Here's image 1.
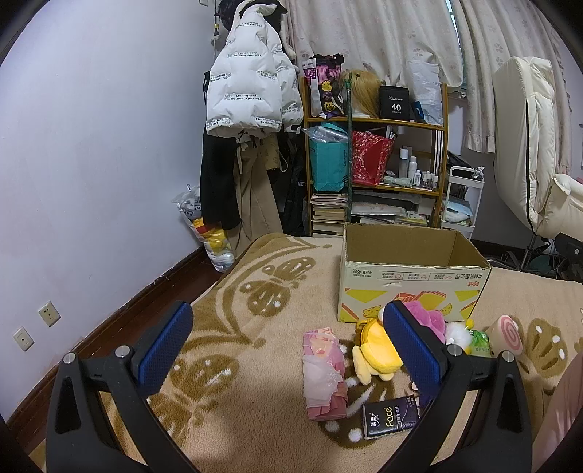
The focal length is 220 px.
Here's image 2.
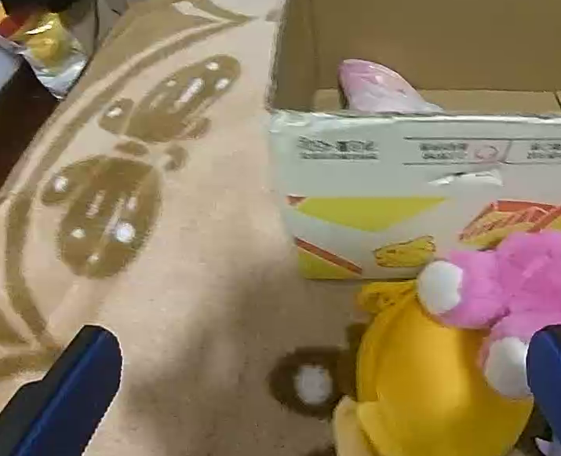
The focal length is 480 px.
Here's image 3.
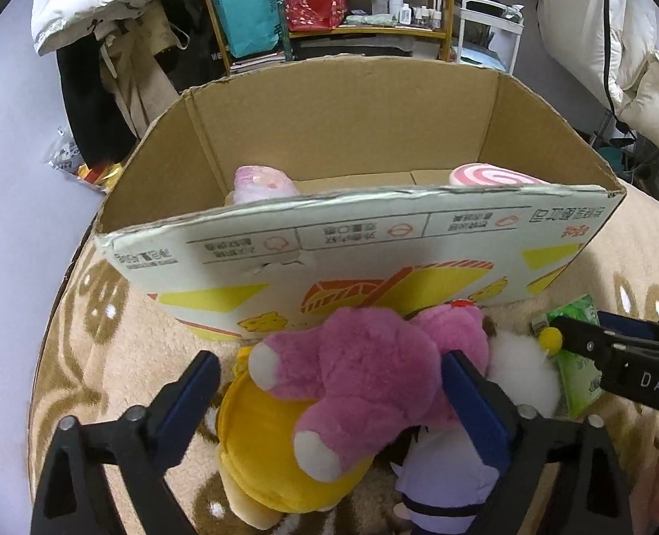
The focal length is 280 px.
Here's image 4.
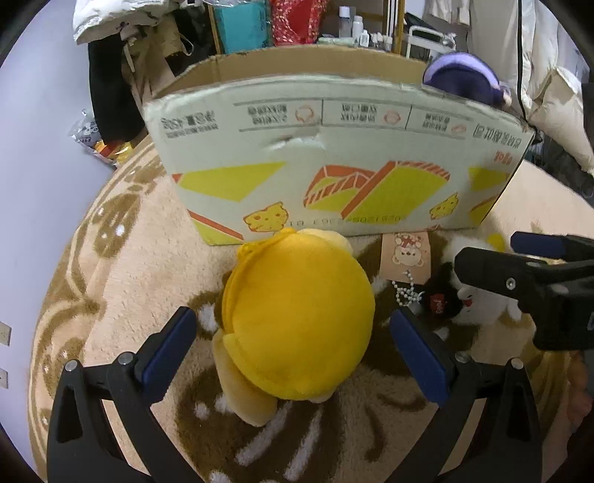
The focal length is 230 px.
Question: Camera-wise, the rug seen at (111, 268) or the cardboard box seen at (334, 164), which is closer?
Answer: the cardboard box

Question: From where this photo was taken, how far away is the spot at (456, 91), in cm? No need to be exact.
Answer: 8 centimetres

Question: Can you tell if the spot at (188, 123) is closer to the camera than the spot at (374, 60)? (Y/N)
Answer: Y

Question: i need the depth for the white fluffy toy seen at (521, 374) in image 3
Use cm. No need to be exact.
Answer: 11 centimetres

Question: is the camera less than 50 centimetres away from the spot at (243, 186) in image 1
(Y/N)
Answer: N

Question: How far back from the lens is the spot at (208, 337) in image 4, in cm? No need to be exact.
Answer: 13 centimetres

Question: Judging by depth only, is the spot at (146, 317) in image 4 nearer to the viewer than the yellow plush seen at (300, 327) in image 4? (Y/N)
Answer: N

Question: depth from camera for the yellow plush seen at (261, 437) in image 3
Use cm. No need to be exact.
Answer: 10 centimetres

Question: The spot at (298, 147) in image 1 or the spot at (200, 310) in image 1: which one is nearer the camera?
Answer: the spot at (200, 310) in image 1

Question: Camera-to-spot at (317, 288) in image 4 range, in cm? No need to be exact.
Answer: 10 centimetres

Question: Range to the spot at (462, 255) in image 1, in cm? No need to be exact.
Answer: 33 centimetres

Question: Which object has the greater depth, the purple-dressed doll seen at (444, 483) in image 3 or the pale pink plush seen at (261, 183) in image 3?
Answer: the pale pink plush

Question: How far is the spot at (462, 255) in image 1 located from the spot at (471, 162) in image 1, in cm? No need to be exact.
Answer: 109 centimetres

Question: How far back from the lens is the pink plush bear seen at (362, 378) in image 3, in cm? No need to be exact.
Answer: 9 centimetres

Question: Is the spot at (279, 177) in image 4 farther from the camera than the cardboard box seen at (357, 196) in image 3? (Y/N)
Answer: Y

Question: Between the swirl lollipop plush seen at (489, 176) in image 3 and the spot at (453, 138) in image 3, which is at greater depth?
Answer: the spot at (453, 138) in image 3

